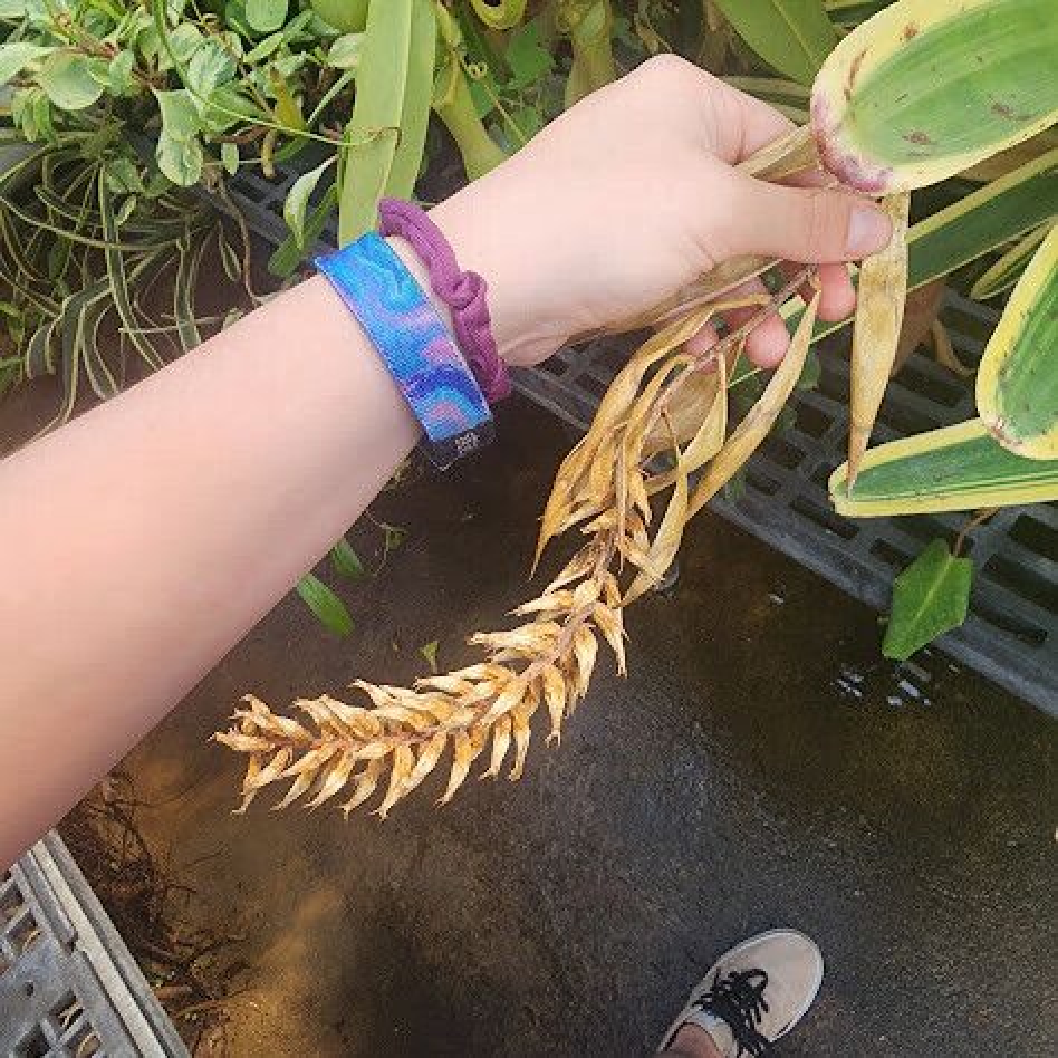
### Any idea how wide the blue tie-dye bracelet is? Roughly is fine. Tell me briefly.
The blue tie-dye bracelet is approximately 0.02 meters in width.

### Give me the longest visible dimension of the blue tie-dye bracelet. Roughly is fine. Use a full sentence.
Judging from the image, the blue tie-dye bracelet is about 0.06 meters long.

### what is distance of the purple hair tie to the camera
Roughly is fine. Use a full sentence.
Measured from the camera, the purple hair tie is 0.49 meters away.

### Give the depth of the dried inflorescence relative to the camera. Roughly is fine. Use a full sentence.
Measured from the camera, the dried inflorescence is 0.44 meters away.

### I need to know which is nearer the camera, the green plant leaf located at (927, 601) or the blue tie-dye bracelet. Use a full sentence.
Comparing the green plant leaf located at (927, 601) with the blue tie-dye bracelet, the nearer to the camera is the blue tie-dye bracelet.

